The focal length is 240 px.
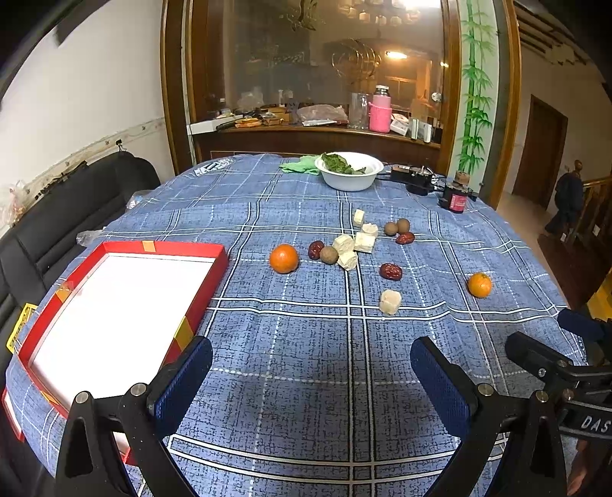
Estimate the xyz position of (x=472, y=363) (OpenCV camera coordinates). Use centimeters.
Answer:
(16.2, 8.9, 17.5)

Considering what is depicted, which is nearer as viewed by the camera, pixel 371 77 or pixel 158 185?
pixel 371 77

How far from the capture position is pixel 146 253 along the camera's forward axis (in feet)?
0.970

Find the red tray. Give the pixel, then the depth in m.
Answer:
(115, 306), 0.223 m

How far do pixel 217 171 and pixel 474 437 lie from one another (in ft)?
2.302

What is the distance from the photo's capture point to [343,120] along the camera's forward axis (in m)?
0.850

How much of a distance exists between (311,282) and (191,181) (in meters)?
0.488

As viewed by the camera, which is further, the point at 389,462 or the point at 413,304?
the point at 413,304

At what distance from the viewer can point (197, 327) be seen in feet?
0.702

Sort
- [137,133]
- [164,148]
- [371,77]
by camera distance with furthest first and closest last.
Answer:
[164,148] > [137,133] > [371,77]

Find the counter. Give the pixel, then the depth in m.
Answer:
(306, 382), 0.176 m

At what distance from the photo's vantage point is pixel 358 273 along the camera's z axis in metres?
0.278

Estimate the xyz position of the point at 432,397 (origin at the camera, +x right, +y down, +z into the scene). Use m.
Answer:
(0.051, 0.051, 0.075)

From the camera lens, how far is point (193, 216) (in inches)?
15.21

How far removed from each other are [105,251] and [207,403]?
33.6 cm

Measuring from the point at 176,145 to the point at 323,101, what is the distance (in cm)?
92.9

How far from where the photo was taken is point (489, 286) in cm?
22.8

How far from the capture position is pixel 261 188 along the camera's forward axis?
0.482 meters

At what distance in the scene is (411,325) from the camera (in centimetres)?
21.7
